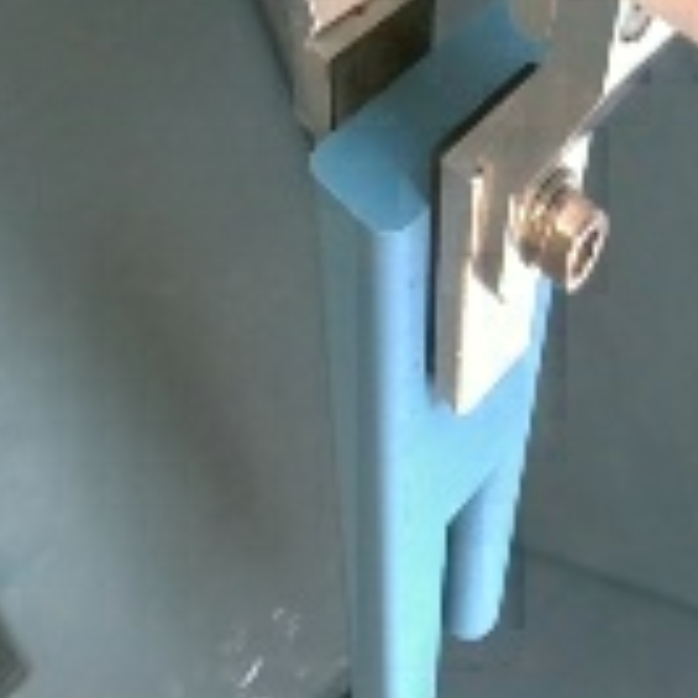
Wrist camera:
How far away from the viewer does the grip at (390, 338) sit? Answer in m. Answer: 0.141 metres
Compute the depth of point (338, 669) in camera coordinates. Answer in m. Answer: 0.404 metres
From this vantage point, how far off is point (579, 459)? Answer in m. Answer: 0.412 metres
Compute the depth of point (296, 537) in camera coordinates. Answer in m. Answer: 0.394 metres
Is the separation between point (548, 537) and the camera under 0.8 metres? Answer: yes
